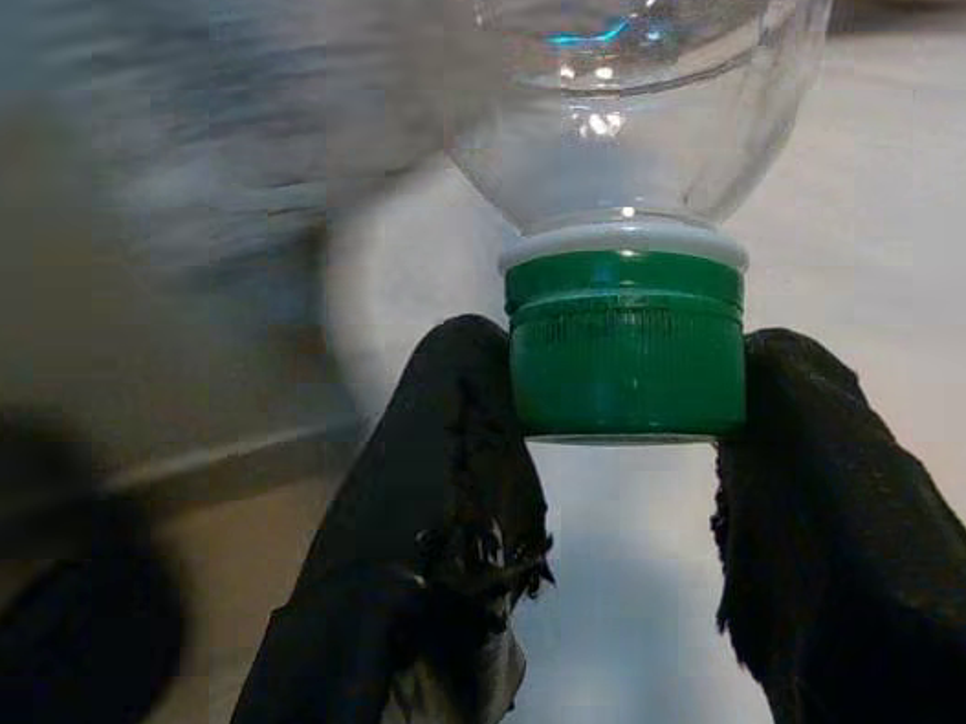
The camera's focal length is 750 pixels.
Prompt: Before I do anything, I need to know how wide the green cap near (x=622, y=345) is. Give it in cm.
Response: 2.5 cm

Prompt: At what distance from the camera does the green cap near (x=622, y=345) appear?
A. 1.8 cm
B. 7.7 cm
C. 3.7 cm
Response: B. 7.7 cm

